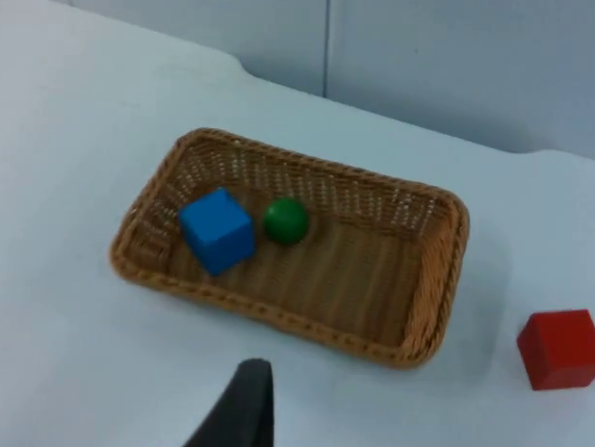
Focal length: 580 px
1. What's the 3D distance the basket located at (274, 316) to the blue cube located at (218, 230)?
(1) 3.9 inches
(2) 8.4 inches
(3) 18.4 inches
1
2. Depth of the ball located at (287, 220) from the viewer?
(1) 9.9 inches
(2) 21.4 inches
2
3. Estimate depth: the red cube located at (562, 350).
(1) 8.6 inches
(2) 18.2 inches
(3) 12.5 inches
2
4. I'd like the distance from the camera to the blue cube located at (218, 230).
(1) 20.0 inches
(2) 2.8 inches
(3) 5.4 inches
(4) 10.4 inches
1
